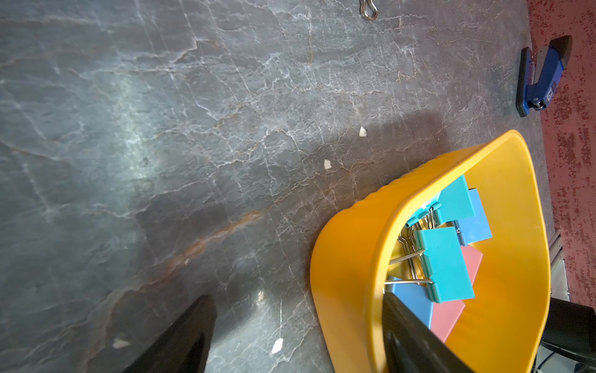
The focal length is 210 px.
From the viewpoint of this photo, the box wall @ <347, 258> is 109 mm away.
The distance from the camera to the surface at <414, 168> is 218 mm.
Between the surface at <343, 14> and the blue stapler @ <542, 77>, the one more in the foreground is the surface at <343, 14>.
In camera coordinates, the surface at <528, 84> has a depth of 403 mm.
The surface at <343, 37> sits deeper in the scene than the surface at <90, 307>, by 88 mm.
Seen from the camera, the surface at <62, 302> lies at a depth of 84 mm.
The surface at <349, 266> has a depth from the camera of 105 mm.
